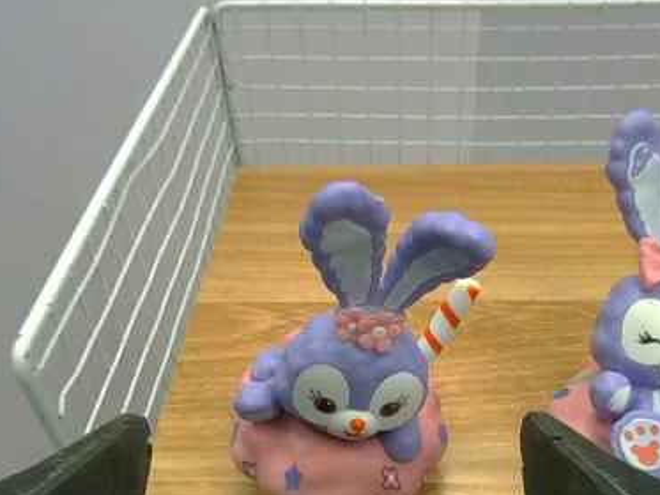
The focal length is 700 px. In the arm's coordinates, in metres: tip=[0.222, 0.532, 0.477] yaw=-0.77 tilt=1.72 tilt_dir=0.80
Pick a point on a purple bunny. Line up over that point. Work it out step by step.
Purple bunny: pixel (349, 377)
Where the gripper would land: (332, 433)
Gap right in the picture: about 0.004 m
Gap up in the picture: about 0.006 m
Picture right, in the arm's axes = (cos(yaw), sin(yaw)) = (cos(-0.77), sin(-0.77)) = (0.718, -0.696)
Picture up, in the arm's axes = (-sin(yaw), cos(yaw)) = (0.696, 0.718)
Move = gap right * picture right + gap up * picture up = 0.004 * (0.718, -0.696) + 0.006 * (0.696, 0.718) = (0.007, 0.002) m
New position = tip + move = (0.222, 0.532) + (0.007, 0.002) = (0.229, 0.534) m
Length of the move = sqrt(0.007^2 + 0.002^2) = 0.007 m
Lined up to begin with (within 0.02 m)? 0.007 < 0.02, so yes
